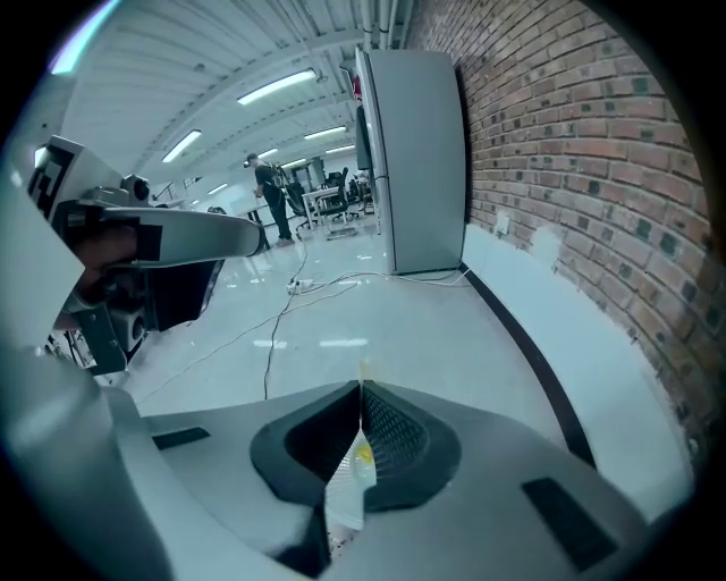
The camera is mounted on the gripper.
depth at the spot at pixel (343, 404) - 0.082 m
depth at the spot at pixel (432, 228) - 1.041 m
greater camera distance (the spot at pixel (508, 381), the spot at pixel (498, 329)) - the spot at pixel (498, 329)
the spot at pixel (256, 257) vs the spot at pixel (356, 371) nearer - the spot at pixel (356, 371)
